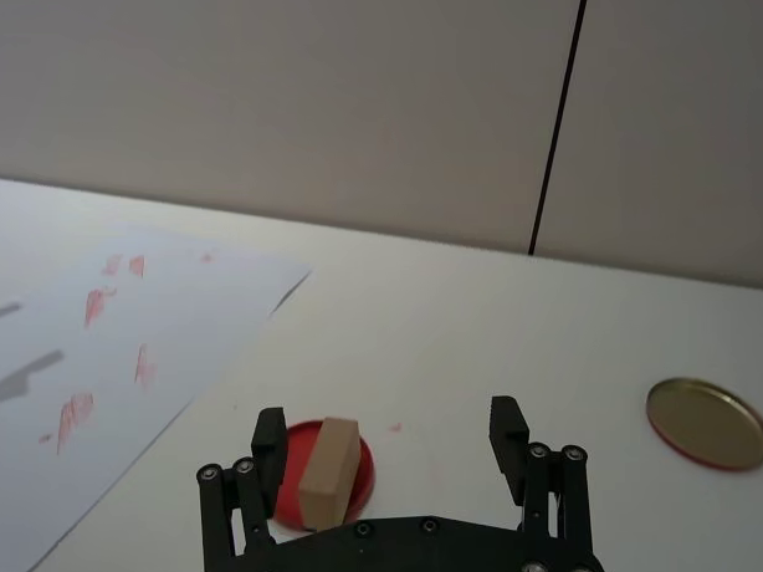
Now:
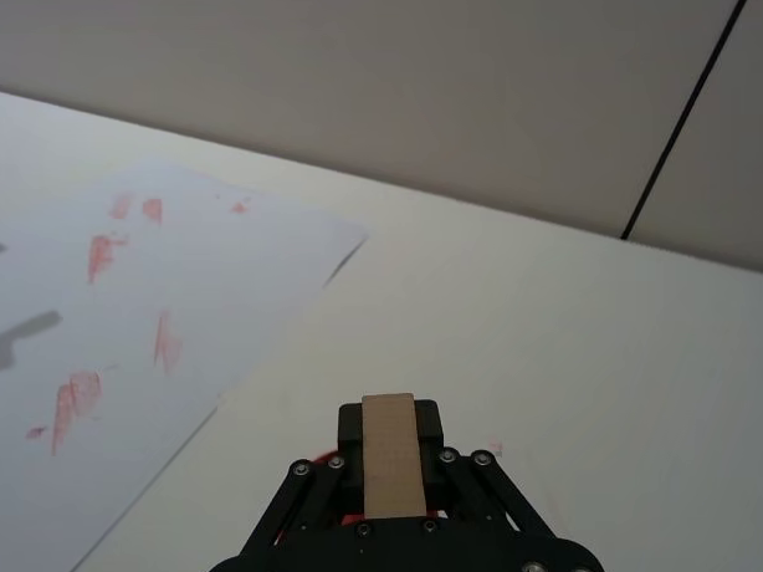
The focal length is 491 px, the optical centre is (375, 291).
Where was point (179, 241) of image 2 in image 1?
[157, 289]
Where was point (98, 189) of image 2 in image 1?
[94, 253]
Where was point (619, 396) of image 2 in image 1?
[502, 379]
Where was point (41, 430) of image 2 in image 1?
[49, 437]
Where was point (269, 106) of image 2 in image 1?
[229, 173]
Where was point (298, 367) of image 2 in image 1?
[247, 377]
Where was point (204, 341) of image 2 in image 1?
[174, 363]
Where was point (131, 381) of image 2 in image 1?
[117, 397]
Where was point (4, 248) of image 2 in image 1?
[21, 306]
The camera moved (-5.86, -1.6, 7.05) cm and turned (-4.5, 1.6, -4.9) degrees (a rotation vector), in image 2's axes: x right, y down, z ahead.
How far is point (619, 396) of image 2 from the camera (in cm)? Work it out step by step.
Match in image 1: (502, 379)
Lens distortion: small
Corrected for the turn = (502, 379) rotated by (4.5, -1.6, 4.9) degrees = (480, 349)
Parallax in x = 480 - 619 = -139 px
Pixels from centre = 480 - 375 = 105 px
Depth = (focal length · move right - pixels from centre · move ahead) / parallax = (491 · (-5.86) - 105 · 7.05) / (-139) = (-2877.26 - 740.25) / (-139) = -3617.51 / (-139) = 26.0 cm
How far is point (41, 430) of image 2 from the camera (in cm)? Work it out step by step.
Match in image 1: (49, 437)
Lens distortion: small
Corrected for the turn = (49, 437) rotated by (4.5, -1.6, 4.9) degrees = (25, 370)
Parallax in y = 370 - 430 = -60 px
Pixels from centre = 370 - 291 = 79 px
Depth = (focal length · move down - pixels from centre · move ahead) / parallax = (491 · (-1.6) - 79 · 7.05) / (-60) = (-785.6 - 556.95) / (-60) = -1342.55 / (-60) = 22.4 cm
